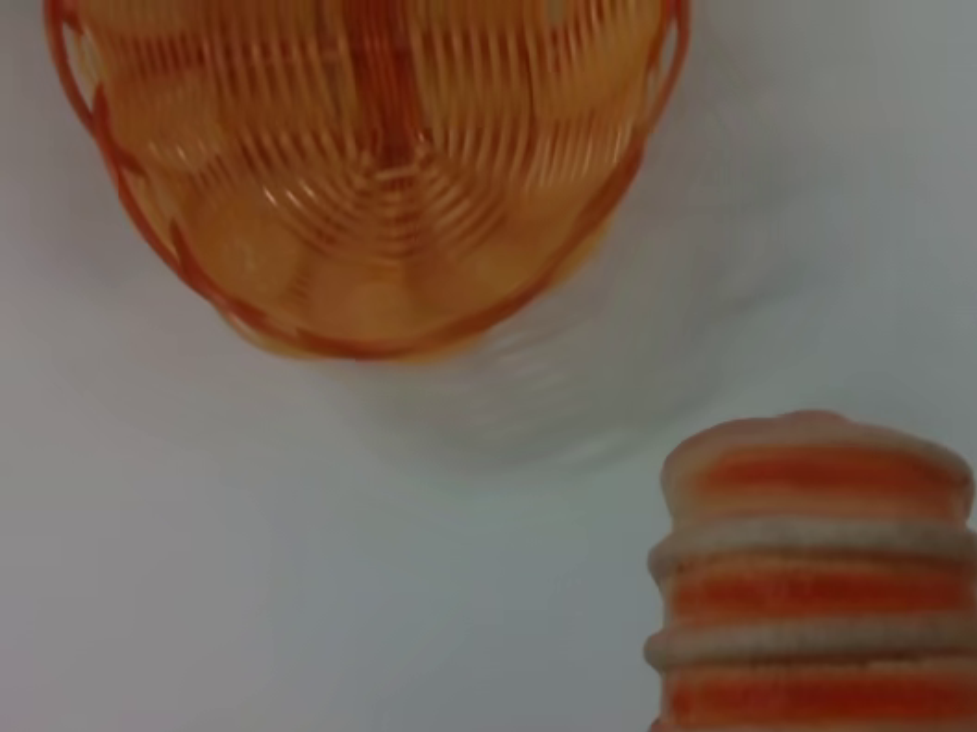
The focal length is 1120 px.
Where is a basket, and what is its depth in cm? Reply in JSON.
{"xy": [372, 176], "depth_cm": 25.6}
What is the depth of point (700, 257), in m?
0.279
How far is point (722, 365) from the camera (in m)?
0.275
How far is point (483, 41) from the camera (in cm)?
26.5
